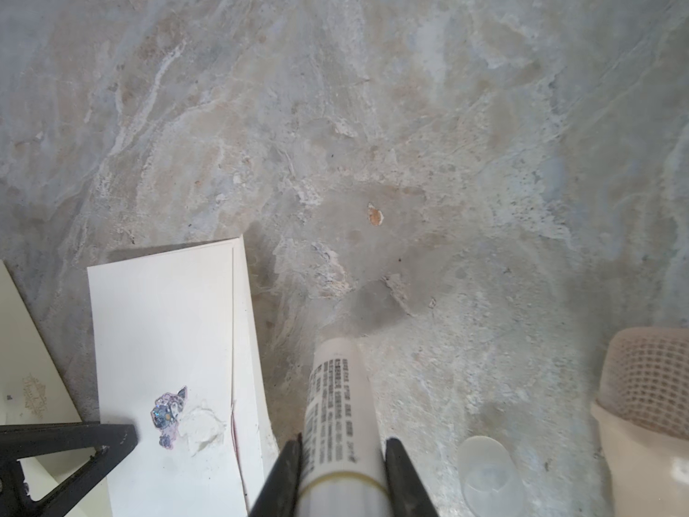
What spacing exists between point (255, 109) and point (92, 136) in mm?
140

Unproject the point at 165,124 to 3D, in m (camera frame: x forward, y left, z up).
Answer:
(0.222, 0.127, 0.087)

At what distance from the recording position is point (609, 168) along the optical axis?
0.495ft

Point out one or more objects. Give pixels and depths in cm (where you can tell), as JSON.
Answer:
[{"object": "white glue stick", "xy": [337, 404], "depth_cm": 9.6}, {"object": "long beige cylinder", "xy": [685, 415], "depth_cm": 9.9}, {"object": "envelope", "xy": [166, 328], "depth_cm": 20.5}, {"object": "clear cap", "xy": [491, 477]}]

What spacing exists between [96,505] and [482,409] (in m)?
0.26

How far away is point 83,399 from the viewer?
21.9 centimetres

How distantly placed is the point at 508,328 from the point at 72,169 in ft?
1.05

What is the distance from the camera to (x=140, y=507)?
196 mm

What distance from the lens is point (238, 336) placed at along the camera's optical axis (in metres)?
0.19

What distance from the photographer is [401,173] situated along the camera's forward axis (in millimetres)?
176

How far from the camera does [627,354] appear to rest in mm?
118

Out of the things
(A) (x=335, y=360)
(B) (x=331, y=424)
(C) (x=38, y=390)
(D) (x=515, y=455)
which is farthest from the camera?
(C) (x=38, y=390)

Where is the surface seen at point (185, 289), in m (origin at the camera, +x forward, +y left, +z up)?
(0.203, 0.106, -0.020)

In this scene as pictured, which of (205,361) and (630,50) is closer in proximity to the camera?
(630,50)

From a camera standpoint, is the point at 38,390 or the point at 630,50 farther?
the point at 38,390

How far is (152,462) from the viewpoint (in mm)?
198

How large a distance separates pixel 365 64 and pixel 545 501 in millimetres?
231

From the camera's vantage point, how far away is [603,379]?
0.409 ft
